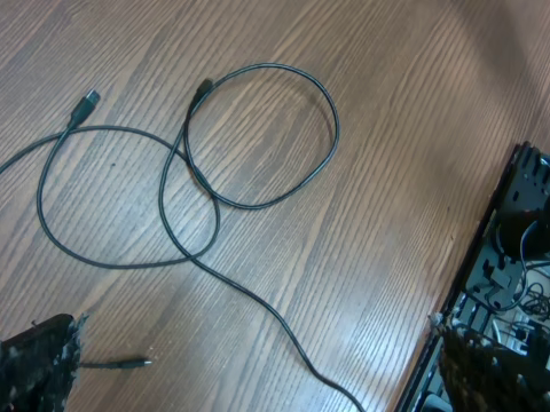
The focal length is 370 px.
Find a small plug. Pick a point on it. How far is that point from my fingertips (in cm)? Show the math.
Where the fingertips would meet: at (261, 338), depth: about 9.5 cm
Small plug: at (84, 109), depth: about 40.3 cm
Forward = object depth - fingertip depth = 40.3 - 9.5 = 30.8 cm
Right of the fingertips: about -19.6 cm
Down from the fingertips: about -14.0 cm
Straight-line distance = sqrt(forward^2 + right^2 + down^2) = sqrt(30.8^2 + (-19.6)^2 + (-14.0)^2) = 39.1 cm
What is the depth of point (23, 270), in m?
0.37
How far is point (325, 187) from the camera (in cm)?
46.6
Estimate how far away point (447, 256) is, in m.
0.49
